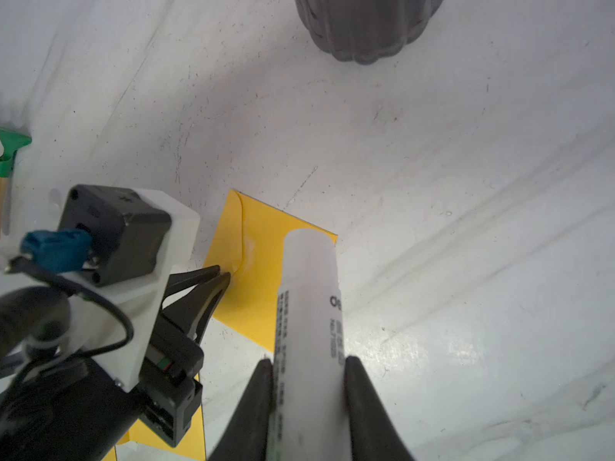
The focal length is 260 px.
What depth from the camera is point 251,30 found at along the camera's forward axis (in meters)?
0.23

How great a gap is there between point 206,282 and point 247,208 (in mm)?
72

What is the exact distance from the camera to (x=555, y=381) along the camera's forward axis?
0.18 meters

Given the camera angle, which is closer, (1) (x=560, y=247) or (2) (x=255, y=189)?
(1) (x=560, y=247)

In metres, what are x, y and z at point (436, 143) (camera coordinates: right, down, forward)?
(0.095, -0.060, 0.191)

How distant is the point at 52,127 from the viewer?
0.32m

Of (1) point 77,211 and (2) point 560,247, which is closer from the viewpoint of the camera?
(1) point 77,211

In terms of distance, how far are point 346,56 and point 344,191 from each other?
0.316 ft

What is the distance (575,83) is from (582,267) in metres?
0.11

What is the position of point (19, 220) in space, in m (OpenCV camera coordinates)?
(-0.398, -0.013, 0.353)

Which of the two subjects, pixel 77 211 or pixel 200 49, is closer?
pixel 77 211

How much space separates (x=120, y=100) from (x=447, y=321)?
0.38 metres

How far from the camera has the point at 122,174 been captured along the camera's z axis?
0.946ft

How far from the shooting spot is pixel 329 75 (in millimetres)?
210

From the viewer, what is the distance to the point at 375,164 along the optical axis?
0.20 metres

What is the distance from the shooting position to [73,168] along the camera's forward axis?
0.31 metres

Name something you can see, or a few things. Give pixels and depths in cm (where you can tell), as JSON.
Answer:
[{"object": "yellow envelope", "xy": [253, 304], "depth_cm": 24.9}, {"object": "glue stick", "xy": [309, 279]}, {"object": "table", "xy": [461, 200], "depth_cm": 18.9}]

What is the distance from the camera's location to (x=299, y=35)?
8.48 inches
